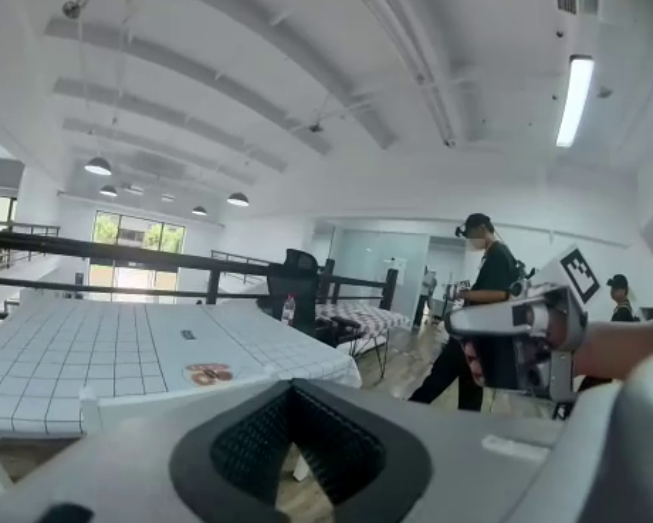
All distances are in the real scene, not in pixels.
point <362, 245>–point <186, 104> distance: 470 cm
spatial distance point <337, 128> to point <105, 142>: 512 cm
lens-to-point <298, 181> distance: 517 cm
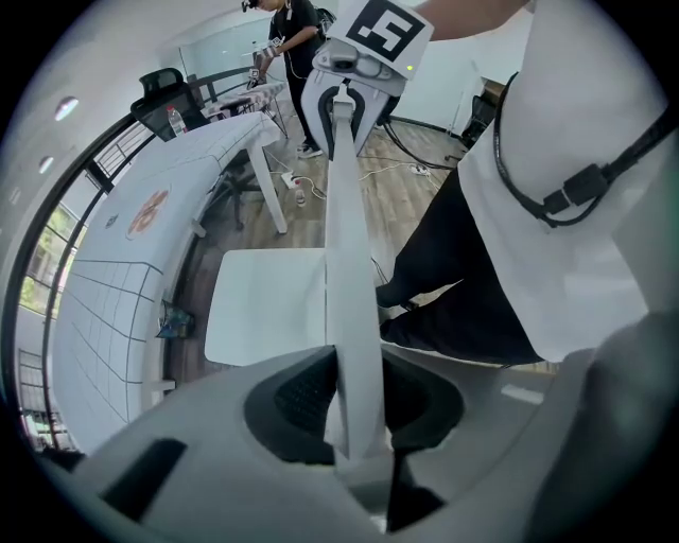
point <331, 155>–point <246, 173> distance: 143 cm
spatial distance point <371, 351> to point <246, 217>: 139 cm
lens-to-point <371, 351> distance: 8 cm
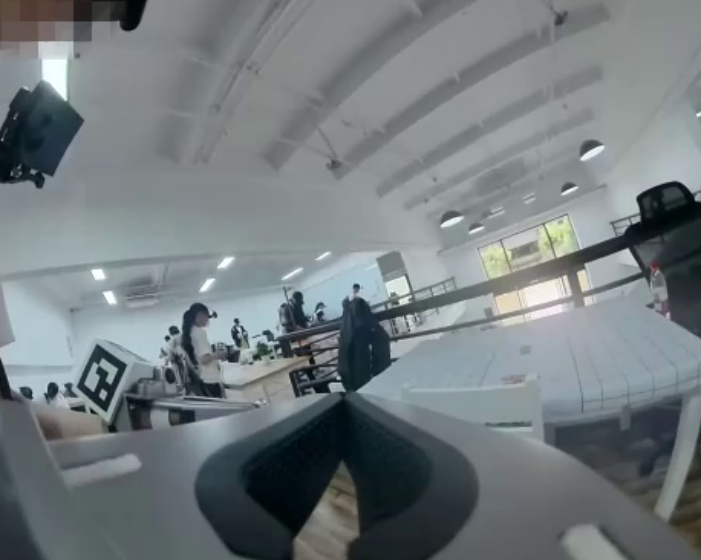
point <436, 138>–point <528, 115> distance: 189 cm
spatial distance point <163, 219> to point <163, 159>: 85 cm
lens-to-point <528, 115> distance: 319 cm
